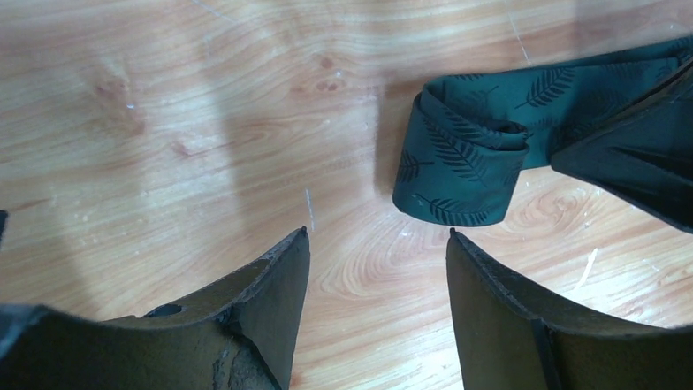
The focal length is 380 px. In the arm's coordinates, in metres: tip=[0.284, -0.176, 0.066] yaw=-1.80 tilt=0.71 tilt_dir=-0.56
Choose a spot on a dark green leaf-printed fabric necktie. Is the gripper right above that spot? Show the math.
Dark green leaf-printed fabric necktie: pixel (568, 96)
Where the gripper would land: (349, 202)
Offset right in the picture ≈ 0.122 m
Offset up in the picture ≈ 0.057 m
Picture right, in the arm's axes = (cos(yaw), sin(yaw)) = (cos(-1.80), sin(-1.80)) = (-0.227, -0.974)
Picture up, in the arm's axes = (-sin(yaw), cos(yaw)) = (0.974, -0.227)
Move = offset right × picture right + offset up × picture up = 0.122 × (-0.227, -0.974) + 0.057 × (0.974, -0.227) = (0.028, -0.132) m
Target = tip + move = (0.284, -0.176) + (0.028, -0.132) = (0.312, -0.308) m
Distance to move = √(0.028² + (-0.132)²) = 0.135 m
Lined up (within 0.02 m)? 0.135 ≥ 0.02, so no
